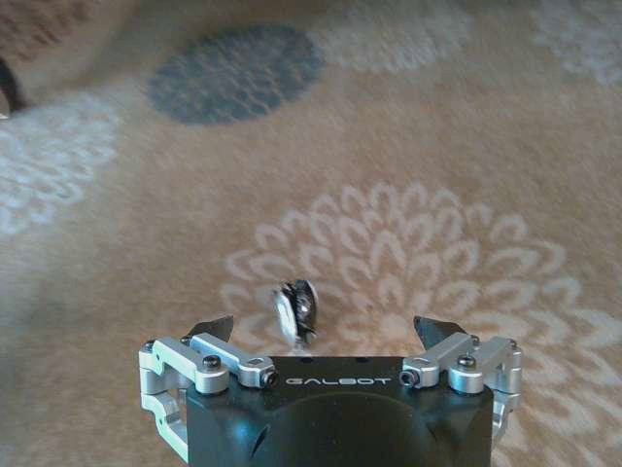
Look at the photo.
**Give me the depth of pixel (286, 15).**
About 91.0 centimetres.

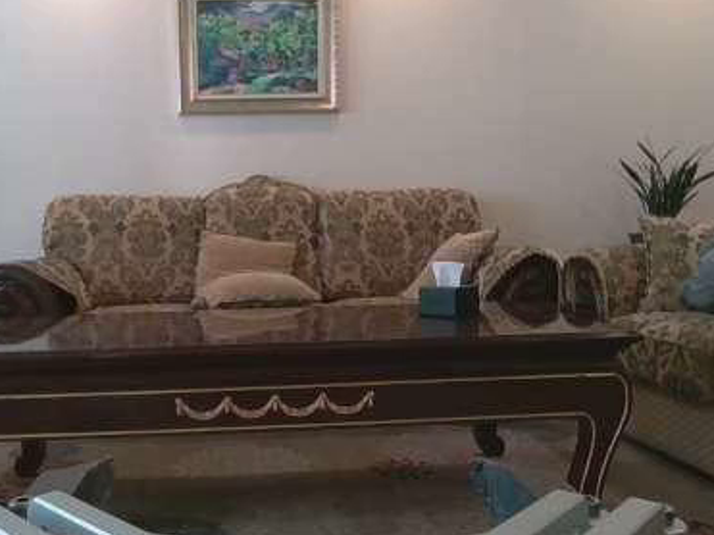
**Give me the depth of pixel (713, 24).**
About 421.3 centimetres.

